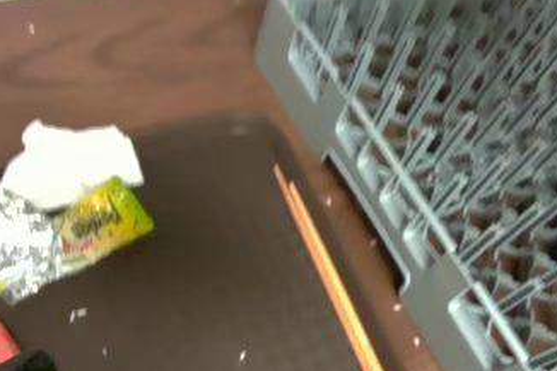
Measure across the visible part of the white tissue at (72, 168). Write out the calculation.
Physical span ~ 6.2 cm
Opposite edges: (70, 202), (75, 131)
Apparent span = sqrt((75 - 70)**2 + (202 - 131)**2) = 71 px
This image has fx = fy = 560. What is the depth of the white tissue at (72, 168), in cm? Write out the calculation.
Depth = focal length * physical span / apparent span = 560 * 6.2 / 71 = 48.9 cm
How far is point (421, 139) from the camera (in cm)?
51.7
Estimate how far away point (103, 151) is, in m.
0.485
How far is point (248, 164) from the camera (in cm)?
54.1
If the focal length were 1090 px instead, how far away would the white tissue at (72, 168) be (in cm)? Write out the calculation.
Depth = focal length * physical span / apparent span = 1090 * 6.2 / 71 = 95.2 cm
